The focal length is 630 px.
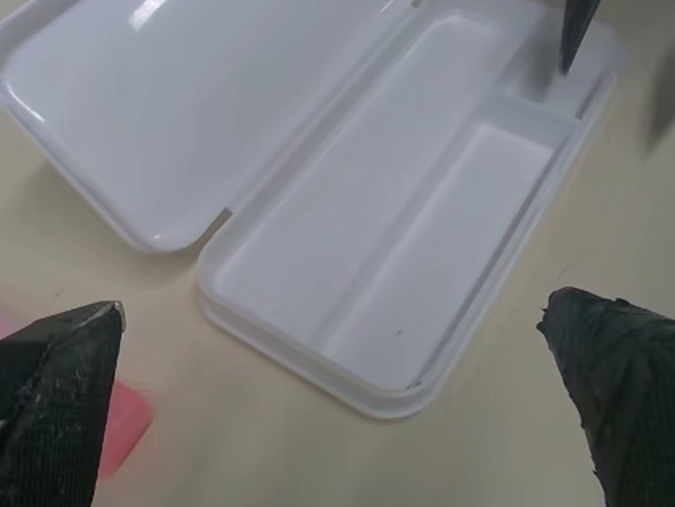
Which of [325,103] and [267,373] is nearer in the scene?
[267,373]

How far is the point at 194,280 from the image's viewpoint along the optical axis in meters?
0.212

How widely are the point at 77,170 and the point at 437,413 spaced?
12.9cm

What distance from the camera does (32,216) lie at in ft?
0.746

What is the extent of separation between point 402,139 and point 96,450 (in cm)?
18.3

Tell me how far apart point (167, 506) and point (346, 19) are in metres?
0.194

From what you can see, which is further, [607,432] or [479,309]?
[479,309]

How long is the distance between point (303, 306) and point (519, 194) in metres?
0.090

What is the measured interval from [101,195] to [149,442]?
0.249ft

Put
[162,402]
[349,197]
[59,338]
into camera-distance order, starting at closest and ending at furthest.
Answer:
[59,338], [162,402], [349,197]

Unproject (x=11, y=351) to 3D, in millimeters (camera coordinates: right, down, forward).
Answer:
(-39, 12, 73)

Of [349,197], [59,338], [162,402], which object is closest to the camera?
[59,338]

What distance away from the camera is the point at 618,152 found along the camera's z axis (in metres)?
0.247

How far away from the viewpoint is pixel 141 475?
0.177m

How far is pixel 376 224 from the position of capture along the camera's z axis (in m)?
0.223

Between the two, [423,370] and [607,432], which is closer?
[607,432]

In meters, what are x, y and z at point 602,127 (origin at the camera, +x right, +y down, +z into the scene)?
(0.103, -0.049, 0.254)

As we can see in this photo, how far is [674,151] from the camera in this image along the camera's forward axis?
0.248 meters

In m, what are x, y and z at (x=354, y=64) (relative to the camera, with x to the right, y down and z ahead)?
(0.006, -0.076, 0.257)

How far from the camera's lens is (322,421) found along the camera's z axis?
7.36 inches

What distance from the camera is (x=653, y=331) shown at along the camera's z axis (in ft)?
0.265

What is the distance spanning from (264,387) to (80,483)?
115 mm

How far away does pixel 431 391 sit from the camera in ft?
0.629
